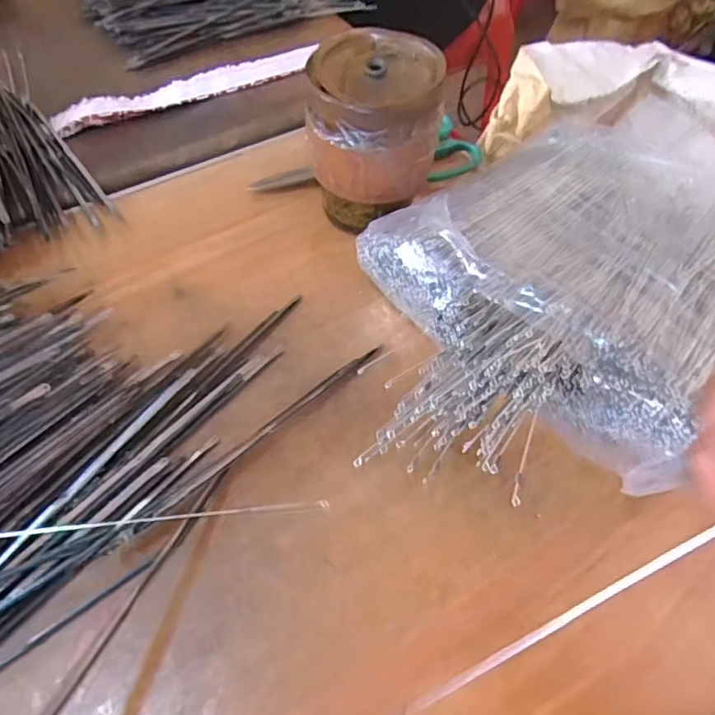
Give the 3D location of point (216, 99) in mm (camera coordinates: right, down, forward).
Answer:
(-121, -220, 488)

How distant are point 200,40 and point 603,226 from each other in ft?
1.420

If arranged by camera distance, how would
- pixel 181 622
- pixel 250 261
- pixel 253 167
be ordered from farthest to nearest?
pixel 253 167
pixel 250 261
pixel 181 622

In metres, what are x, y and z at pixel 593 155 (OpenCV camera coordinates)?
(0.156, -0.134, 0.379)

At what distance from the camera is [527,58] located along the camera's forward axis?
461mm

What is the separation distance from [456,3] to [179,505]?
877 millimetres

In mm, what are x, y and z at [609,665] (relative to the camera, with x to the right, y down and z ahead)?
(115, 141, 262)

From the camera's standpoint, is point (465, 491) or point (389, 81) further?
point (389, 81)

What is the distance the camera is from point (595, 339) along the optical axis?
27.9cm

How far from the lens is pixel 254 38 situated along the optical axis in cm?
56.5

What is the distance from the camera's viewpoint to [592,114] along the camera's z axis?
0.498 m

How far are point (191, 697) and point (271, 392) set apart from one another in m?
0.158

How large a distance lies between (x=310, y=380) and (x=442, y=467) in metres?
0.094

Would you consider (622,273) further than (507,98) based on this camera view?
No

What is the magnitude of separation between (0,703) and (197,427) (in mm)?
149

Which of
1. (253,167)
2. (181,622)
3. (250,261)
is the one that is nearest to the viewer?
(181,622)

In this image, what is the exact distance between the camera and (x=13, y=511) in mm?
275

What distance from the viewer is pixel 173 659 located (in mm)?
259

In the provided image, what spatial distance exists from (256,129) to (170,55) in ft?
0.467

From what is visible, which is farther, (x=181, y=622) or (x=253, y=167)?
(x=253, y=167)

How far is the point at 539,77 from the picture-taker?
45.1 cm

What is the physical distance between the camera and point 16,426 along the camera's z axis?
29.4 cm

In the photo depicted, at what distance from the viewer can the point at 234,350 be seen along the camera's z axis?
353 mm
